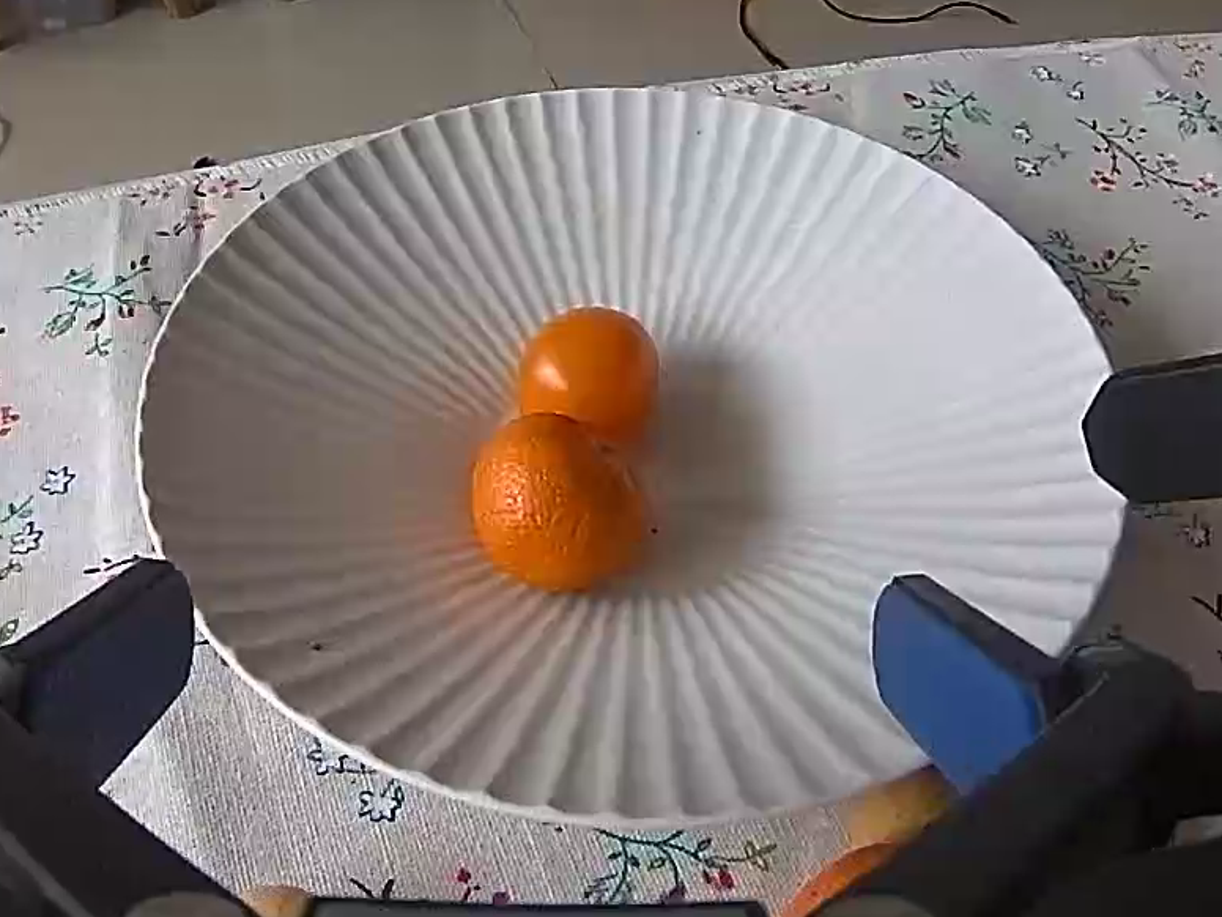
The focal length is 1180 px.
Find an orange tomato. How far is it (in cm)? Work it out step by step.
Pixel: (589, 361)
Endpoints: (525, 347), (656, 388)
Span in the image = √((656 − 525)² + (388 − 347)²) = 137 px
Actual span ≈ 3.0 cm
Depth = focal length × actual span / span in the image = 1180 × 3.0 / 137 = 25.8 cm
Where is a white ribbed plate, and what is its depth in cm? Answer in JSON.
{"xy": [879, 367], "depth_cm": 27.3}
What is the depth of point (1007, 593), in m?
0.21
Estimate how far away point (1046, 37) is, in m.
1.13
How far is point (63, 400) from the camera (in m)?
0.29
